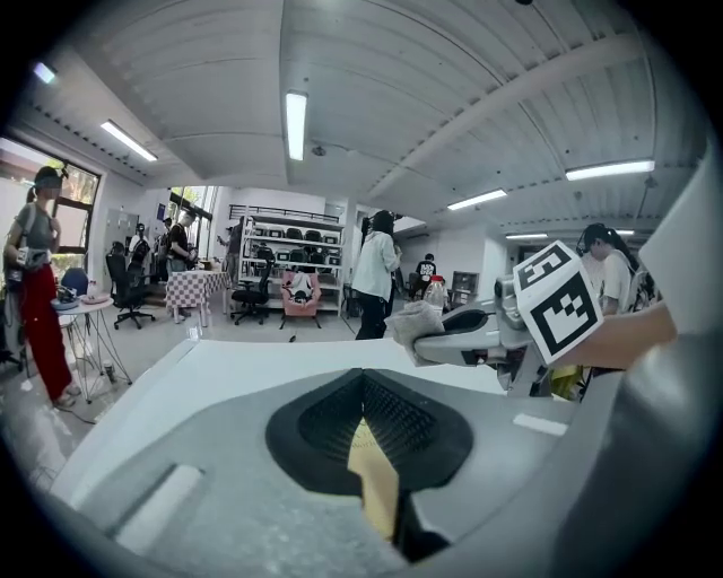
Question: Need depth of the point at column 215, row 276 from the camera. Report lengths in metres.
Answer: 2.2 m

Question: Next: depth of the point at column 421, row 200 minus depth of the point at column 296, row 340. Report lengths in metres.
Answer: 1.8 m

Question: I need to know if the point at column 449, row 377 is closer than 0.2 m to the camera.
Answer: no

Question: Next, the distance between the point at column 421, row 200 and the point at column 238, row 158. Report lengths in metres.
Answer: 4.1 m

Question: In this photo, does the point at column 238, row 158 lie less than 5 m from the point the shot was taken from?
Answer: yes

Question: the depth at the point at column 325, row 326 in metres?
Answer: 2.8 m

Question: How far away from the viewer does the point at column 478, row 167 sit in metres?
Answer: 2.1 m

